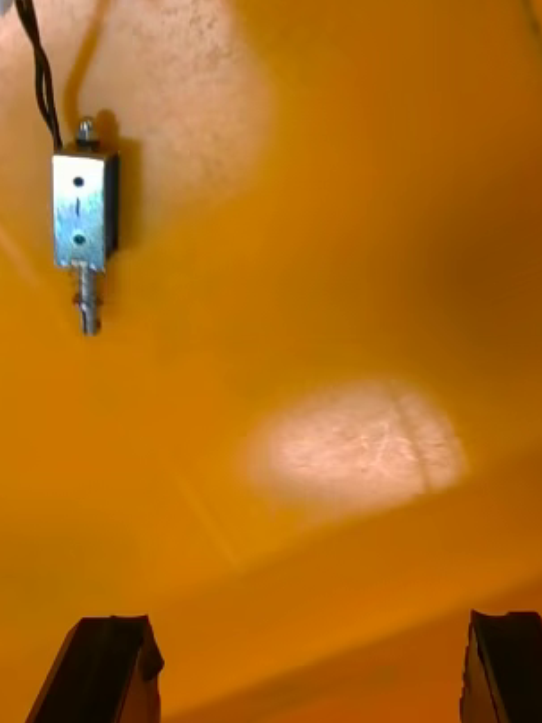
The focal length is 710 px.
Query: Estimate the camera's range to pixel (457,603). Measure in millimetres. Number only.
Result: 255
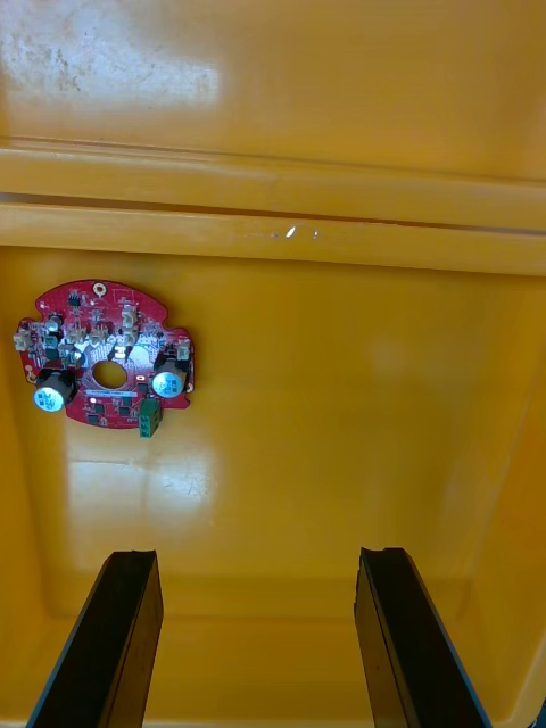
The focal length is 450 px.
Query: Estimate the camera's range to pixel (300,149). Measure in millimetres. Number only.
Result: 210
